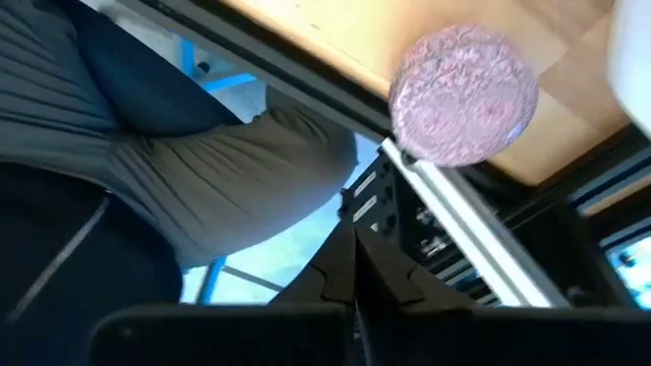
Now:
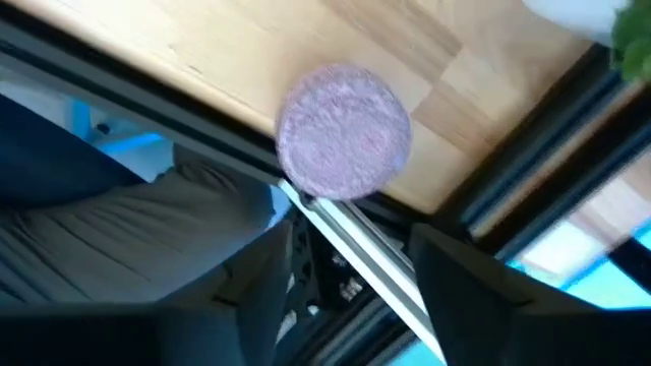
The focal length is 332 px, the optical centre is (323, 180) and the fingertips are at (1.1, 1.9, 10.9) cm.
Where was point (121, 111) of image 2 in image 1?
[238, 60]
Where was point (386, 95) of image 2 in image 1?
[516, 63]
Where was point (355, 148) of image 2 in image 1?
[471, 118]
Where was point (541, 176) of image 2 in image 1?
out of view
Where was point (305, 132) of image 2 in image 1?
[422, 99]
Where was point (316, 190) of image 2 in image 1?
[423, 154]
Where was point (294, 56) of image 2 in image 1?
[416, 15]
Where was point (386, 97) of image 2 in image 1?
[515, 65]
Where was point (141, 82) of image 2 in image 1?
[264, 37]
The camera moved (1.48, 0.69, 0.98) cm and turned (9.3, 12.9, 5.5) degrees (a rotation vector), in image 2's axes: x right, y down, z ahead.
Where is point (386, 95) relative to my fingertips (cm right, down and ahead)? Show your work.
Match in image 1: (516, 63)
Lens distortion: small
Corrected for the turn = (516, 63) rotated by (-9.3, -12.9, -5.5) degrees = (413, 116)
Disparity in x = 413 - 386 = 27 px
Pixels from centre = 413 - 323 = 90 px
Depth = (focal length · move right - pixels from centre · move ahead) / disparity = (332 · 1.48 - 90 · 0.98) / 27 = (491.36 - 88.2) / 27 = 403.16 / 27 = 14.9 cm
Right of the camera = (x - centre x) · depth / focal length = (386 - 323) · 14.9 / 332 = 2.8 cm
Down from the camera = (y - centre y) · depth / focal length = (95 - 180) · 14.9 / 332 = -3.8 cm
From the fingertips = (right, down, depth) - fingertips = (2.8, -3.8, 14.9) - (1.1, 1.9, 10.9) = (1.7, -5.7, 4.0) cm
Between the fingers? no
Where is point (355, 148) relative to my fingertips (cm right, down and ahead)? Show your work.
Match in image 1: (471, 118)
Lens distortion: small
Corrected for the turn = (471, 118) rotated by (-9.3, -12.9, -5.5) degrees = (383, 166)
Disparity in x = 383 - 355 = 28 px
Pixels from centre = 383 - 323 = 60 px
Depth = (focal length · move right - pixels from centre · move ahead) / disparity = (332 · 1.48 - 60 · 0.98) / 28 = (491.36 - 58.8) / 28 = 432.56 / 28 = 15.4 cm
Right of the camera = (x - centre x) · depth / focal length = (355 - 323) · 15.4 / 332 = 1.5 cm
Down from the camera = (y - centre y) · depth / focal length = (148 - 180) · 15.4 / 332 = -1.5 cm
From the fingertips = (right, down, depth) - fingertips = (1.5, -1.5, 15.4) - (1.1, 1.9, 10.9) = (0.4, -3.4, 4.5) cm
Between the fingers? no
